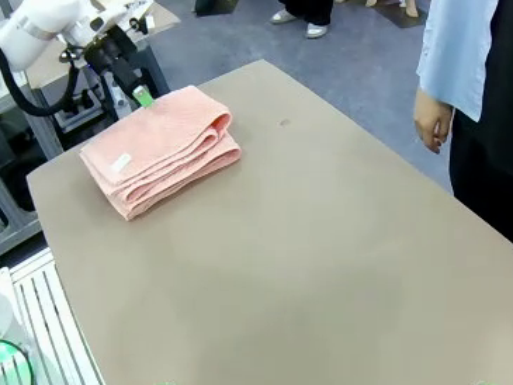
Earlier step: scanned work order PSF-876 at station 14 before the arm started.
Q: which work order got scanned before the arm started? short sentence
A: The scanned work order was PSF-876.
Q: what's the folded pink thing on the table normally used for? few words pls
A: drying or wiping things
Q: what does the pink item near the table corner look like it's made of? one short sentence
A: It looks like it's made of soft fabric.
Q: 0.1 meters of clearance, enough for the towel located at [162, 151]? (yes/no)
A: no
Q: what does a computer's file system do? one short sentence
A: It organizes how files are stored and found on a drive.
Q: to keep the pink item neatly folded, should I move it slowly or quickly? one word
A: Slowly
